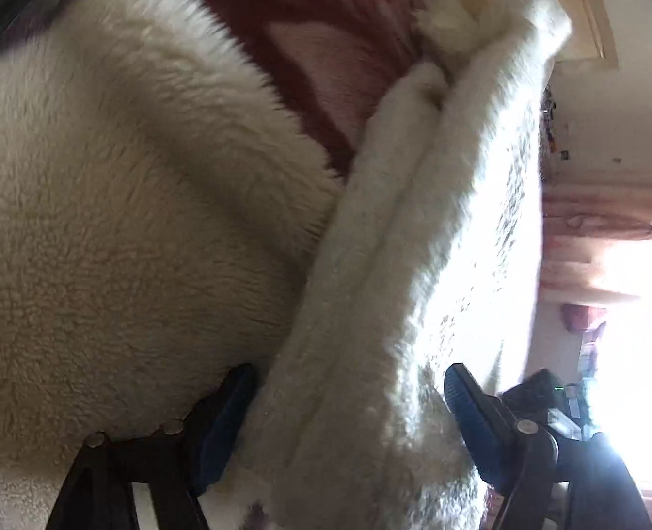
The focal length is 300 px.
Work out how far point column 559, row 138 is from the camera's viewpoint.
A: 48.0 inches
B: 33.4 inches
A
Depth-wise, point column 546, row 181 or point column 128, row 426: which comes first?
A: point column 546, row 181
B: point column 128, row 426
B
Any idea how far point column 546, row 181 is from point column 559, row 138?
A: 11.3 inches
B: 21.3 inches
A
I need to know which of point column 401, row 504 and point column 581, row 241 is farther from the camera.
A: point column 581, row 241
B: point column 401, row 504
A
Work out how far point column 491, row 464 is from the camera's viewpoint.
A: 0.6 inches
B: 2.3 inches
C: 4.5 inches
D: 1.2 inches
B
Where along the depth axis is point column 351, row 219, counting from the camera?
A: 7.6 inches
B: 29.0 inches
C: 14.8 inches
D: 3.9 inches
D
